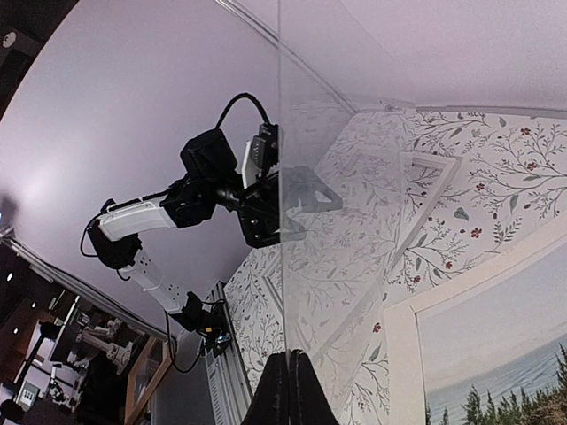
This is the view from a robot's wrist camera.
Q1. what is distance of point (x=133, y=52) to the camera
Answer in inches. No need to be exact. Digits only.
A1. 29

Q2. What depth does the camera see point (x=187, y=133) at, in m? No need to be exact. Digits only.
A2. 0.84

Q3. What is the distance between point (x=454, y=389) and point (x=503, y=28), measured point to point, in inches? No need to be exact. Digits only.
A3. 19

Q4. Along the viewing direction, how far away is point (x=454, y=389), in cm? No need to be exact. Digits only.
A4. 27

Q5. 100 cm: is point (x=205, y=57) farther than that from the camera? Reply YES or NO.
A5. NO.

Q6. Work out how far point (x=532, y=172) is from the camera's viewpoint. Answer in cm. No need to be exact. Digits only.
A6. 33

